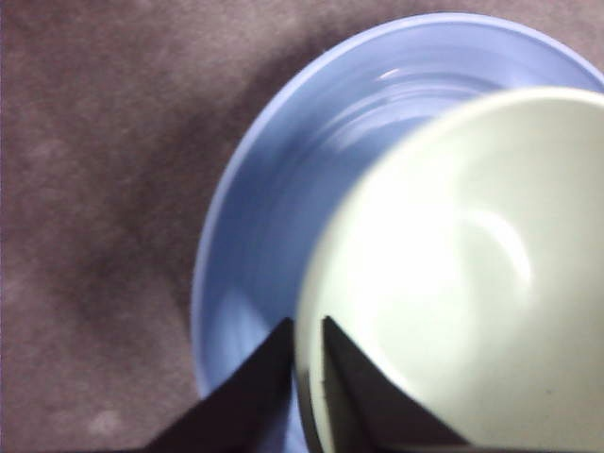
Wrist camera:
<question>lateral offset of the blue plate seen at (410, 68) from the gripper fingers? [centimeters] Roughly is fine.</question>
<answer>4 right</answer>
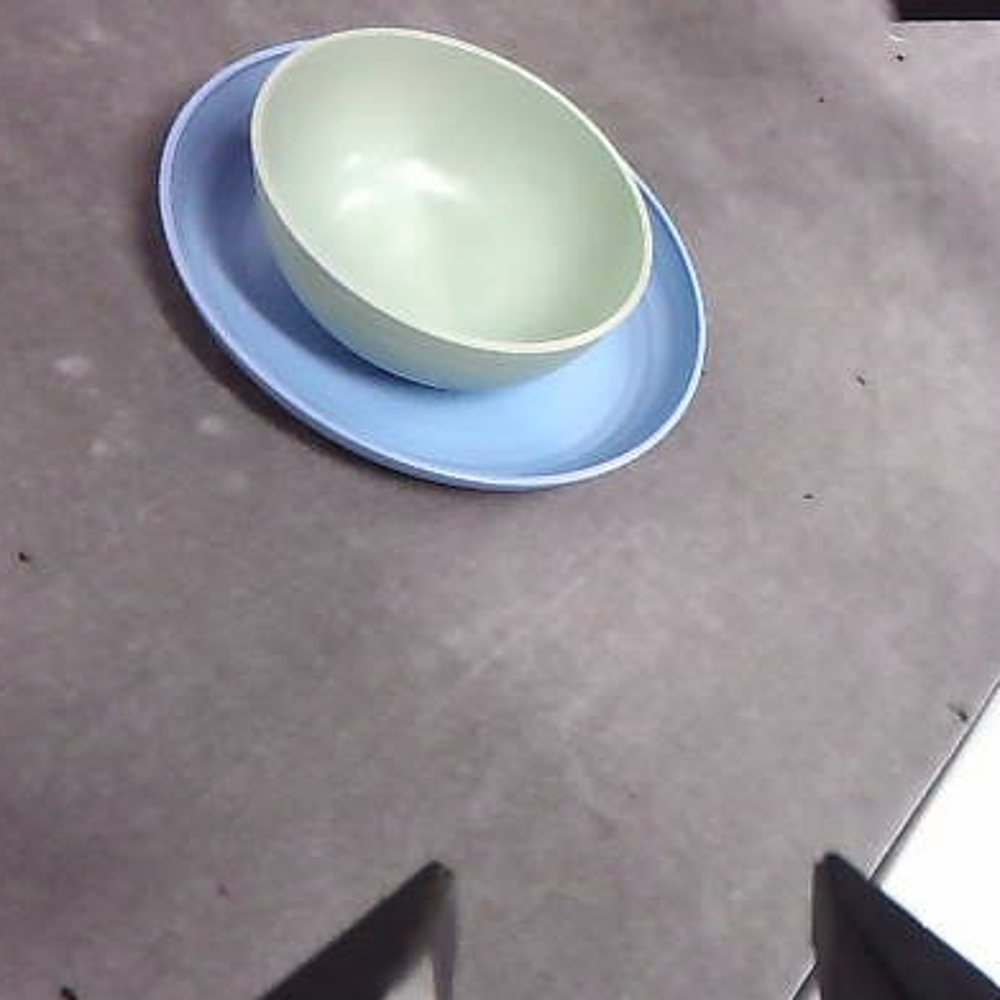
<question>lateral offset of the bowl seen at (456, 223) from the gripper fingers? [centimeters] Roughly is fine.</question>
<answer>7 left</answer>
